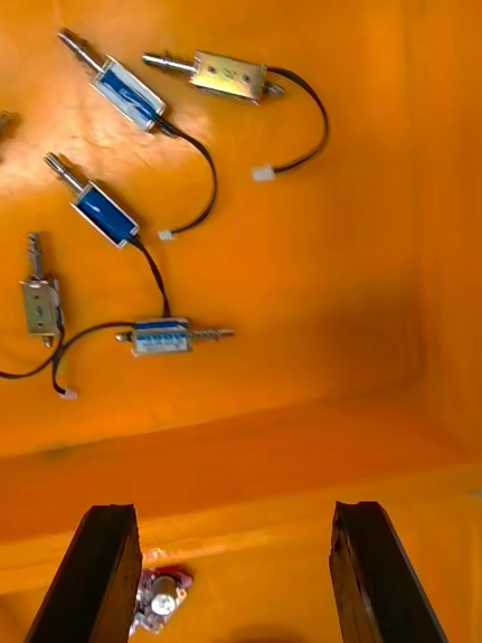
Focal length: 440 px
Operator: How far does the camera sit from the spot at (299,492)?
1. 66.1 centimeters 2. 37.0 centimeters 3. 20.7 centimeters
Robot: 3
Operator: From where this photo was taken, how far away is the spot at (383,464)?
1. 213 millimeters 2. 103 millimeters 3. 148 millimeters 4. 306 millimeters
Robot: 1
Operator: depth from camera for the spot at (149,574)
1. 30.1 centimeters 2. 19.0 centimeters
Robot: 1
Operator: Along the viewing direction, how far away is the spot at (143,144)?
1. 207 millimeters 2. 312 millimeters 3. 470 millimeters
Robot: 1
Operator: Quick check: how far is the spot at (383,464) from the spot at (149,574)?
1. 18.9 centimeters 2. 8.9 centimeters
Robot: 1
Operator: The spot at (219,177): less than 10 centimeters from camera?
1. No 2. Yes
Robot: 1
